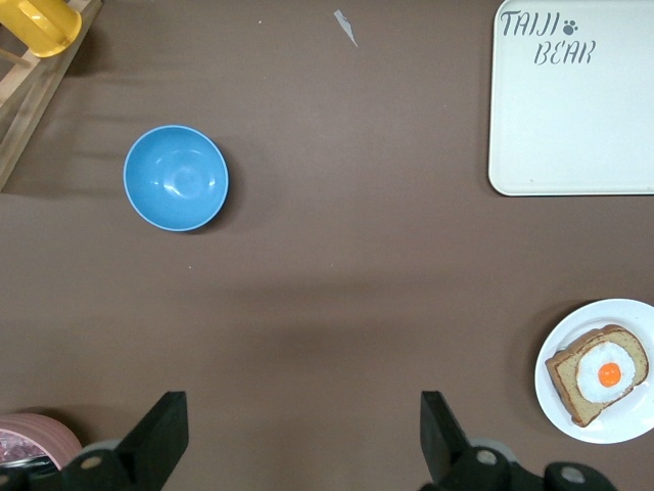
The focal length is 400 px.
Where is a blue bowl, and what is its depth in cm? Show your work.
Pixel: (176, 178)
Edge pixels: (137, 140), (213, 216)
Apparent span = √((213 − 137)² + (216 − 140)²) = 107 px
Real span ≈ 13.2 cm
Depth = focal length × real span / apparent span = 400 × 13.2 / 107 = 49.3 cm
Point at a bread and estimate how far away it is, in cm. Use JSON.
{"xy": [564, 363], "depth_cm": 55.3}
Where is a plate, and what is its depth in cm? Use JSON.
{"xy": [625, 419], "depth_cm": 58.7}
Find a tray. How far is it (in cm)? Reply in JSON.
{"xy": [573, 94], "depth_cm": 54.5}
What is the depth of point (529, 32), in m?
0.534
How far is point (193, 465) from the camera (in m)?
0.610
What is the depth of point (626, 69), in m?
0.540
